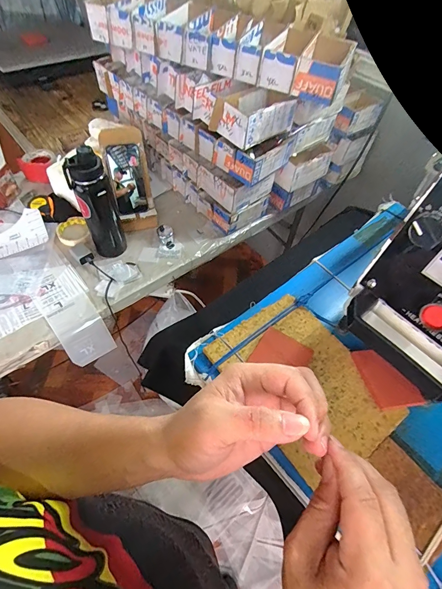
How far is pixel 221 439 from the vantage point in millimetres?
207

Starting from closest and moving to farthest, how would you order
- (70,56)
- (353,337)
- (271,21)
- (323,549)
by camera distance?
(323,549)
(353,337)
(271,21)
(70,56)

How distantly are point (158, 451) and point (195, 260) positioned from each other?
26.94 inches

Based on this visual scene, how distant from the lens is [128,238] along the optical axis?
2.977ft

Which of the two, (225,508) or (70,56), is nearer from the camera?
(225,508)

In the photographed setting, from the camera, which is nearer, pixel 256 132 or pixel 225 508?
pixel 256 132

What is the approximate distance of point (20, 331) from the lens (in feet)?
2.348

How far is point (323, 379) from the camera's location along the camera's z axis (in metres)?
0.483

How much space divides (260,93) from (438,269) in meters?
0.653

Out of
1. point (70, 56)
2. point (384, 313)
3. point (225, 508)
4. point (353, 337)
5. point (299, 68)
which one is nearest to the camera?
point (384, 313)

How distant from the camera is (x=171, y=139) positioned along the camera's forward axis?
2.966ft

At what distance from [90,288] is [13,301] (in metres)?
0.171

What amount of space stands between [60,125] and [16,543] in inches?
58.99

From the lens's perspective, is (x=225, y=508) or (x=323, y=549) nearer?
(x=323, y=549)

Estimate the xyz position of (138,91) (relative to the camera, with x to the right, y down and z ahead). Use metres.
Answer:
(-0.224, -0.549, 0.893)

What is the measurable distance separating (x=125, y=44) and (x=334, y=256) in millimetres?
730

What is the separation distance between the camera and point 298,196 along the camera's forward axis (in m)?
0.985

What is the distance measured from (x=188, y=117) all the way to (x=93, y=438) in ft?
2.557

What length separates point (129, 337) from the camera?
163.0 centimetres

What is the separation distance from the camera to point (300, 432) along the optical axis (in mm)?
207

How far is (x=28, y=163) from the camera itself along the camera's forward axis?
39.56 inches

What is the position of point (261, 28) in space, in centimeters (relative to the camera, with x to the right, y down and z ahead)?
(9.6, -63.3, 78.4)

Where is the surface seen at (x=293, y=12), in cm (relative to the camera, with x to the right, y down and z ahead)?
(18.0, -70.0, 82.0)
